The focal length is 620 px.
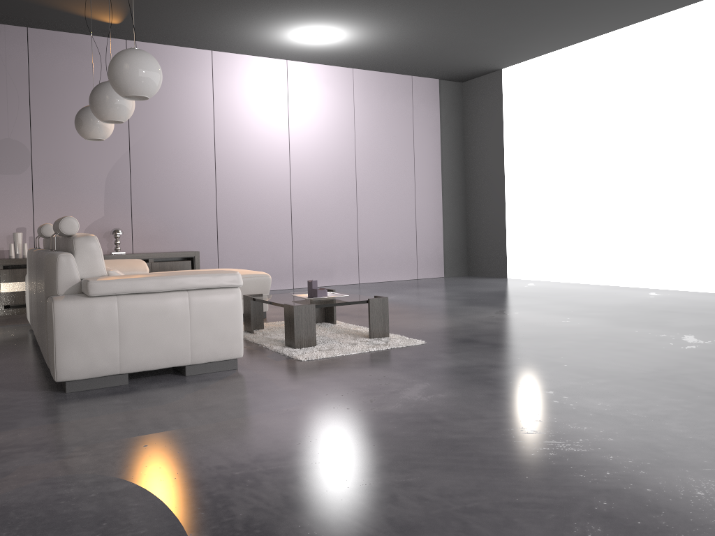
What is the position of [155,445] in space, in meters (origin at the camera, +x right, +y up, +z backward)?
(-0.71, -0.73, -2.17)

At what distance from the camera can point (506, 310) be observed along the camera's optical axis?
17.7ft

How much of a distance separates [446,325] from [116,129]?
4.55 metres

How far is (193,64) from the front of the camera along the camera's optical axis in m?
7.47

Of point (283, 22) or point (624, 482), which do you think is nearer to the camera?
point (624, 482)

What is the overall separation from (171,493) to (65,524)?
281 mm

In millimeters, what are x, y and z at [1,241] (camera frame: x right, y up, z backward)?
(-3712, -38, -6441)

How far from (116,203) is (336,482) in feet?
19.6

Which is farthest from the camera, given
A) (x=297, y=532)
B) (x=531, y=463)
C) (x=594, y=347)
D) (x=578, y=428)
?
(x=594, y=347)

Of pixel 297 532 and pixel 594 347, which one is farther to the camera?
pixel 594 347

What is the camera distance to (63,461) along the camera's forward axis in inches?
80.1

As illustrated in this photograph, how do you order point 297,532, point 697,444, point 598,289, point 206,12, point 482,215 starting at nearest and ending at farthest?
point 297,532, point 697,444, point 206,12, point 598,289, point 482,215

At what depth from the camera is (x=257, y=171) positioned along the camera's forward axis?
7869 millimetres

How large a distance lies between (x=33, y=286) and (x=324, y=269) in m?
4.58

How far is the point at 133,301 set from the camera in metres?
3.07

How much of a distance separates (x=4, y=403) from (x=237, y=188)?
512cm

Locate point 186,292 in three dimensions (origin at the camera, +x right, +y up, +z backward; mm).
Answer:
(-888, -288, -3217)

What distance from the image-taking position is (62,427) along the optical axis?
94.7 inches

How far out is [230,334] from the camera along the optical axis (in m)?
3.31

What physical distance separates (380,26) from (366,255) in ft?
10.4

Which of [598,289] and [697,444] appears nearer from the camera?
[697,444]

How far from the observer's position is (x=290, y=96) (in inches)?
319

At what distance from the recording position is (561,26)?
278 inches
